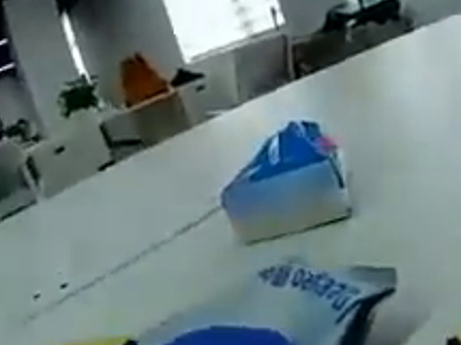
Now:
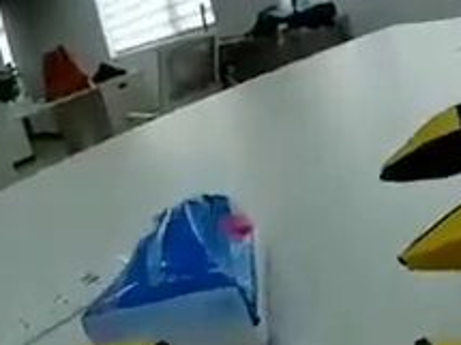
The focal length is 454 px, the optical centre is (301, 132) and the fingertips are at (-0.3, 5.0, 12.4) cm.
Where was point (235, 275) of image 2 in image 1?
[330, 157]
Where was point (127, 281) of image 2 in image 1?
[254, 165]
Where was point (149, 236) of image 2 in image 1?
[267, 145]
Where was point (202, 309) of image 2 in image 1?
[306, 181]
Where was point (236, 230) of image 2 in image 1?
[328, 146]
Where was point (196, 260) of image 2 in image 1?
[304, 149]
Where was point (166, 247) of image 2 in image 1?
[281, 145]
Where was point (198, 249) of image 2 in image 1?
[305, 144]
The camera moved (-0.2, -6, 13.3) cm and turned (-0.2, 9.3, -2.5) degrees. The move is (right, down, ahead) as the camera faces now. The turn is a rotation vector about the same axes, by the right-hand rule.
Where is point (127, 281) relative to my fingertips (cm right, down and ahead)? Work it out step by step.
Same point in image 1: (254, 165)
Lens distortion: too large to triangulate
Estimated depth: about 24.4 cm
Right of the camera: about -10.3 cm
Down from the camera: about 8.8 cm
From the fingertips = (right, down, depth) - fingertips = (-10.3, 8.8, 24.4) - (-0.3, 5.0, 12.4) = (-10.0, 3.8, 12.0) cm
Between the fingers? no
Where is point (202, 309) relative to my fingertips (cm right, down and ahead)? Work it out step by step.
Same point in image 1: (306, 181)
Lens distortion: too large to triangulate
Estimated depth: about 22.8 cm
Right of the camera: about -5.3 cm
Down from the camera: about 9.6 cm
From the fingertips = (right, down, depth) - fingertips = (-5.3, 9.6, 22.8) - (-0.3, 5.0, 12.4) = (-5.0, 4.6, 10.4) cm
Between the fingers? no
